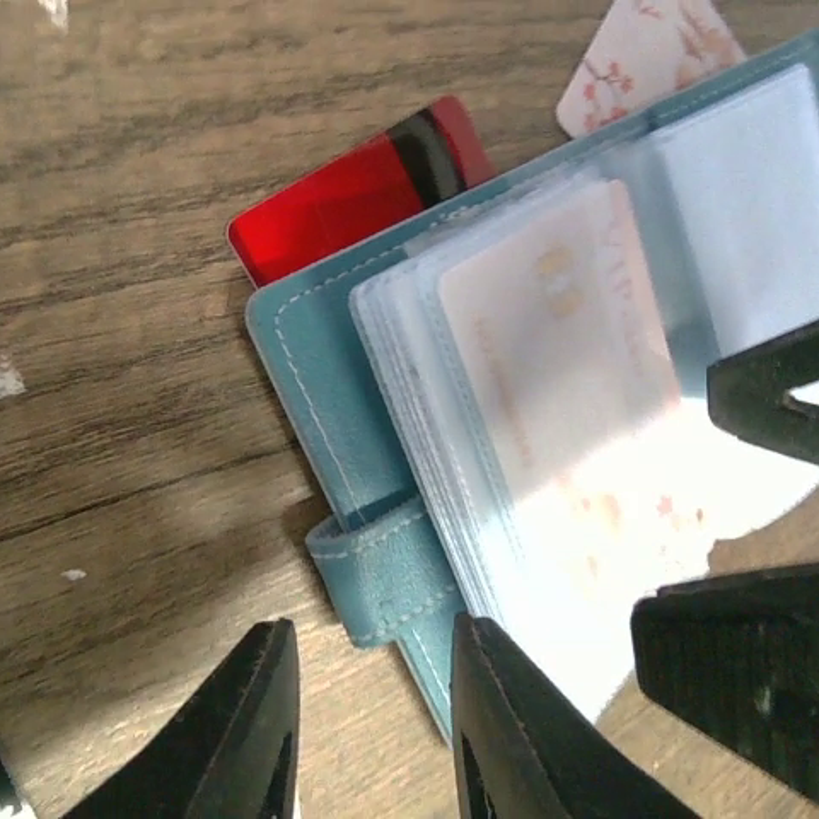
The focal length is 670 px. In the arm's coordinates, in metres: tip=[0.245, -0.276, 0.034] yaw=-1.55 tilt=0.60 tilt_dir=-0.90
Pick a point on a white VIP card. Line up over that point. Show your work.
White VIP card: at (656, 46)
Going straight down, the gripper lands at: (301, 598)
Error right in the image ≈ 0.086 m
Error up in the image ≈ 0.112 m
Image right, in the arm's axes = (cos(yaw), sin(yaw)) = (cos(-1.55), sin(-1.55)) = (0.021, -1.000)
Image up, in the arm's axes = (-sin(yaw), cos(yaw)) = (1.000, 0.021)
Move = error right * image right + error up * image up = 0.086 * (0.021, -1.000) + 0.112 * (1.000, 0.021) = (0.114, -0.084) m
Target = tip + move = (0.245, -0.276) + (0.114, -0.084) = (0.359, -0.360) m
Length of the move = sqrt(0.114^2 + (-0.084)^2) = 0.142 m
Lined up already (within 0.02 m)? 0.142 >= 0.02, so no
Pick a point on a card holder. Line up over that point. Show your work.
Card holder: at (377, 553)
Going straight down, the gripper lands at: (301, 598)
Error right in the image ≈ 0.010 m
Error up in the image ≈ 0.010 m
Image right, in the arm's axes = (cos(yaw), sin(yaw)) = (cos(-1.55), sin(-1.55)) = (0.021, -1.000)
Image up, in the arm's axes = (-sin(yaw), cos(yaw)) = (1.000, 0.021)
Move = error right * image right + error up * image up = 0.010 * (0.021, -1.000) + 0.010 * (1.000, 0.021) = (0.010, -0.010) m
Target = tip + move = (0.245, -0.276) + (0.010, -0.010) = (0.255, -0.286) m
Length of the move = sqrt(0.010^2 + (-0.010)^2) = 0.014 m
Lined up already (within 0.02 m)? 0.014 < 0.02, so yes
